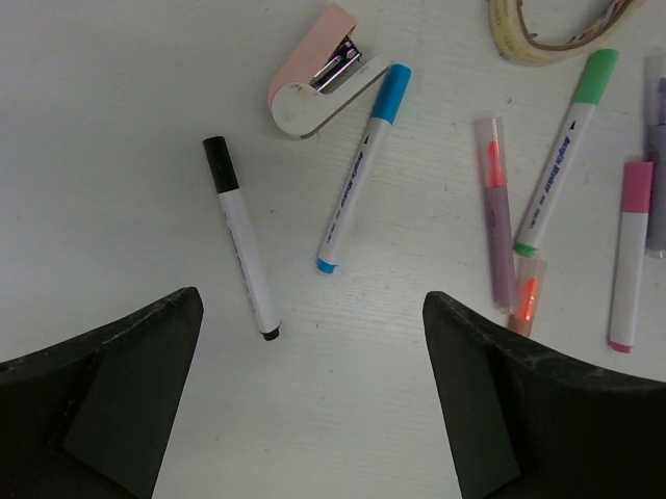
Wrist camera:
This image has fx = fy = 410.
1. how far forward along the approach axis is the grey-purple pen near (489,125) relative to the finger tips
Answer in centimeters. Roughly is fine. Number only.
12
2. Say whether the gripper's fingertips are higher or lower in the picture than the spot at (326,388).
higher
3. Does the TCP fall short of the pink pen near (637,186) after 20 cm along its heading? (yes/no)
no
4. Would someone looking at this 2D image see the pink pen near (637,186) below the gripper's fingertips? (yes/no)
no
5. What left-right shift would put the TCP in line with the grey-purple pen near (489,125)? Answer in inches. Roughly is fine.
right: 4
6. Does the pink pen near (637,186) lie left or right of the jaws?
right
